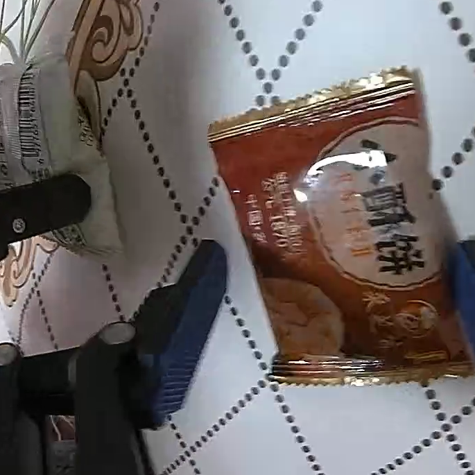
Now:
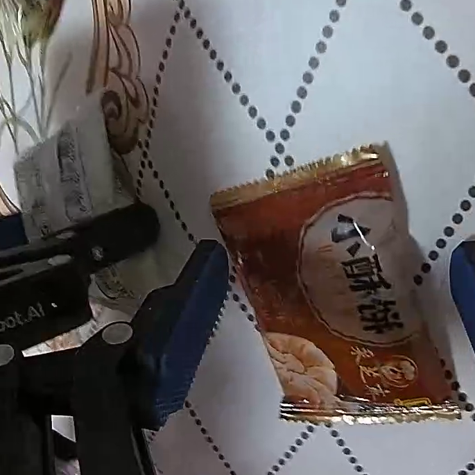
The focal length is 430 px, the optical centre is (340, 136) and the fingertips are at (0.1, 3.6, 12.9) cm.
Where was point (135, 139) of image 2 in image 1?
[119, 66]
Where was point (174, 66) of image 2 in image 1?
out of view
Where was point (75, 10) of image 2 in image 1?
out of view
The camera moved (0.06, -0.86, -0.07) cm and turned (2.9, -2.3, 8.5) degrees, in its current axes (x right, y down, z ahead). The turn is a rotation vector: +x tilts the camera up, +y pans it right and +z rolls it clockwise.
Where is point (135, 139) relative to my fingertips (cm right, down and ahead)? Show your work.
Same point in image 1: (119, 66)
Lens distortion: too large to triangulate
Depth ≈ 14.5 cm
Right of the camera ≈ -7.5 cm
Down from the camera ≈ 0.1 cm
Offset = (right, down, depth) − fingertips = (-7.5, 0.1, 14.5) − (0.1, 3.6, 12.9) = (-7.6, -3.5, 1.6) cm
Between the fingers? no
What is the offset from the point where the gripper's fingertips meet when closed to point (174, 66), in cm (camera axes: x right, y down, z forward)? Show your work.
Same point in image 1: out of view, so can't triangulate
Depth ≈ 13.6 cm
Right of the camera ≈ -5.6 cm
Down from the camera ≈ -2.4 cm
Offset = (right, down, depth) − fingertips = (-5.6, -2.4, 13.6) − (0.1, 3.6, 12.9) = (-5.7, -6.0, 0.7) cm
Between the fingers? no
